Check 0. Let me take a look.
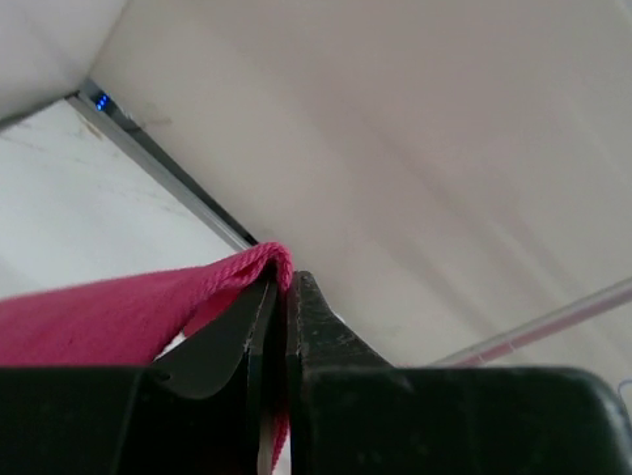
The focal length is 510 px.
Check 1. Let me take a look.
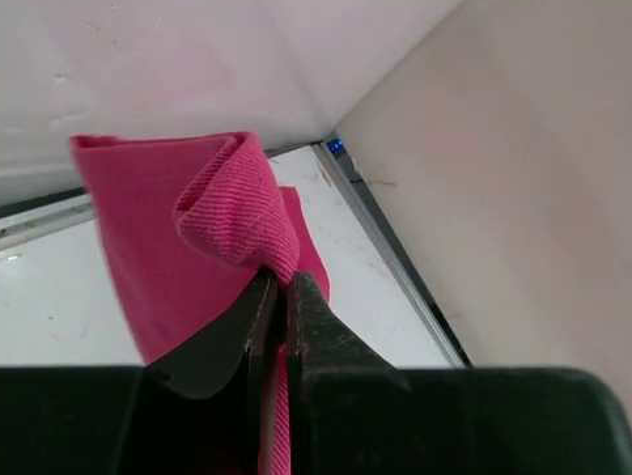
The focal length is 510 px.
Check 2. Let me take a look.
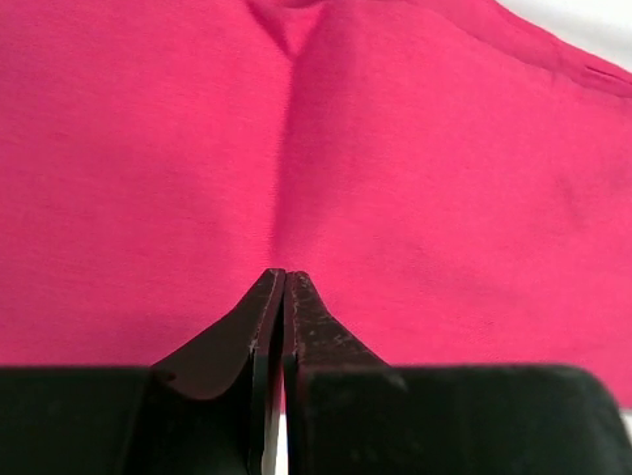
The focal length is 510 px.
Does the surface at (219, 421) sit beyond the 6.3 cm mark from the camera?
nope

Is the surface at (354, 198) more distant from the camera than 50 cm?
nope

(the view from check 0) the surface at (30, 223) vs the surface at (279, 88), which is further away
Checking the surface at (30, 223) against the surface at (279, 88), the farther from the camera turns out to be the surface at (279, 88).

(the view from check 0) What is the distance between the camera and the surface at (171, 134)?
The surface at (171, 134) sits 74.6 cm from the camera.

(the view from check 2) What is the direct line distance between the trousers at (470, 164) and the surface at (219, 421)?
The trousers at (470, 164) and the surface at (219, 421) sit about 25.8 cm from each other.

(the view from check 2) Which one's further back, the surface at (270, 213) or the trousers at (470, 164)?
In terms of distance to the camera, between the surface at (270, 213) and the trousers at (470, 164) the larger belongs to the trousers at (470, 164).

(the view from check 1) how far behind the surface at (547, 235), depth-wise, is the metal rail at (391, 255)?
The front-to-back separation from the surface at (547, 235) back to the metal rail at (391, 255) is 12.2 cm.

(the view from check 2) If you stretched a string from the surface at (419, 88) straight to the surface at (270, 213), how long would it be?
Going straight from the surface at (419, 88) to the surface at (270, 213) covers 10.3 cm.

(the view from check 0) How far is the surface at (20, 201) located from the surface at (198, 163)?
The estimated distance from the surface at (198, 163) to the surface at (20, 201) is 26.8 cm.

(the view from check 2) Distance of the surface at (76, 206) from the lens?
Seen from the camera, the surface at (76, 206) lies at a depth of 20.2 cm.

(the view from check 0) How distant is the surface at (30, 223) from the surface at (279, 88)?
A straight line from the surface at (279, 88) to the surface at (30, 223) would be 34.2 cm long.

